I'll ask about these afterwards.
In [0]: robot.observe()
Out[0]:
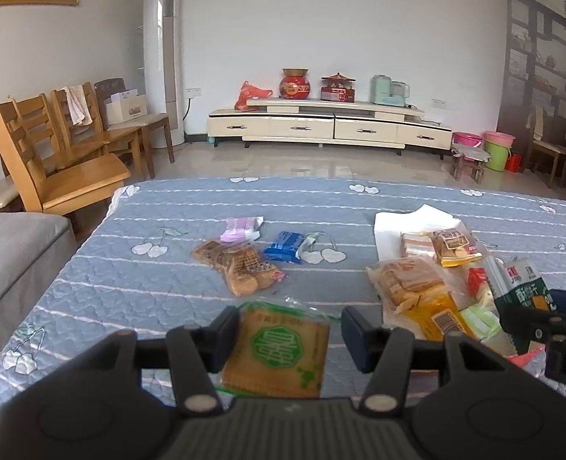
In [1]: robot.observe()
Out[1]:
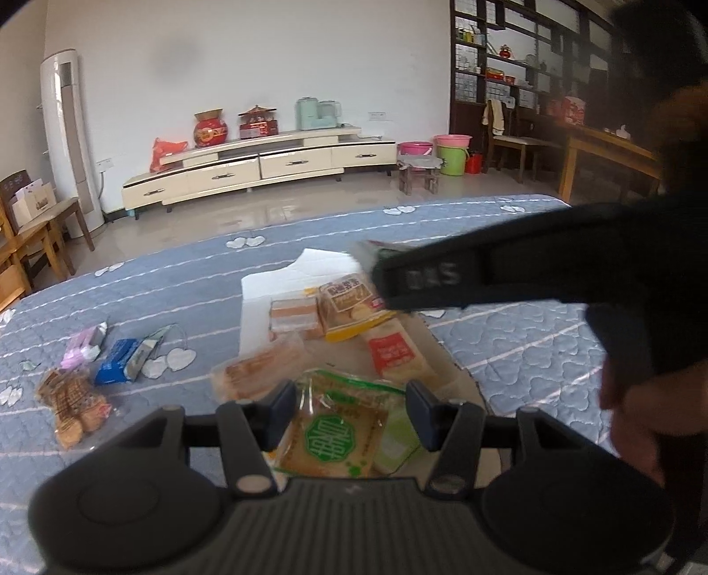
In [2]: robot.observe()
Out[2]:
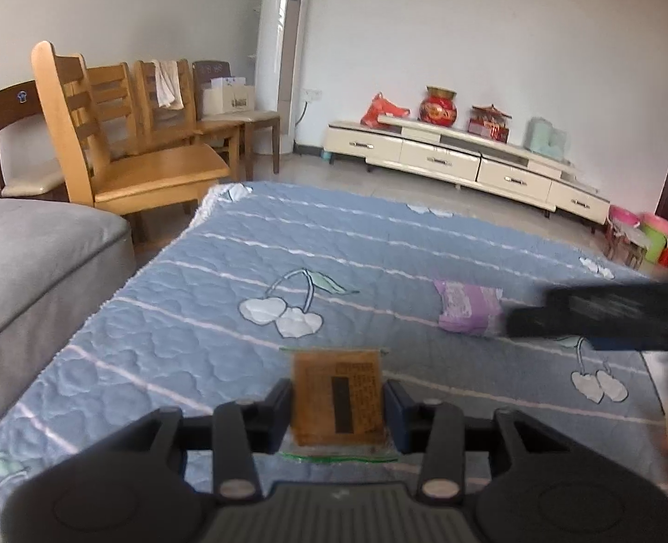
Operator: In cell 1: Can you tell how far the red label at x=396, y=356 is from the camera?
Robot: Around 0.24 m
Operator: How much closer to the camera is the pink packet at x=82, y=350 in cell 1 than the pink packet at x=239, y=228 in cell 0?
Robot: 0.17 m
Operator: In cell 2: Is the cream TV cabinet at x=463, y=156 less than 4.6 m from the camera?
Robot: Yes
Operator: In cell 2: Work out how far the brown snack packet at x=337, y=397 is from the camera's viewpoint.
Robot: Around 0.12 m
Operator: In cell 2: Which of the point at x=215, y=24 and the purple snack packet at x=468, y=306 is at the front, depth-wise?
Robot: The purple snack packet at x=468, y=306
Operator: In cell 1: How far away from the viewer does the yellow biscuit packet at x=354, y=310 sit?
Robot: Around 0.30 m
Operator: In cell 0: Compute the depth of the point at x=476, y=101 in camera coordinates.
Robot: Around 2.28 m
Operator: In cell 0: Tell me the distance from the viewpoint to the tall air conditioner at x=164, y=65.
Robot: Around 2.18 m
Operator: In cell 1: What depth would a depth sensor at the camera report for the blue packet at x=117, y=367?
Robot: Around 0.25 m
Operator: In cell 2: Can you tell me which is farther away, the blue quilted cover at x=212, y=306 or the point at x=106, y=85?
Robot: The point at x=106, y=85
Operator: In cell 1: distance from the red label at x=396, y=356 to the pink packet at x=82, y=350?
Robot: Around 0.33 m
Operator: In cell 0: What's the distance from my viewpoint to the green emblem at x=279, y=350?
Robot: Around 0.12 m
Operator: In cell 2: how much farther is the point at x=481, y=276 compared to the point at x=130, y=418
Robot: Around 0.17 m
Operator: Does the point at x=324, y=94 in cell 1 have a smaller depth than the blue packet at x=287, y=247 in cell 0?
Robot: No
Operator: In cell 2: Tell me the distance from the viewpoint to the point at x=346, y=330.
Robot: Around 0.23 m
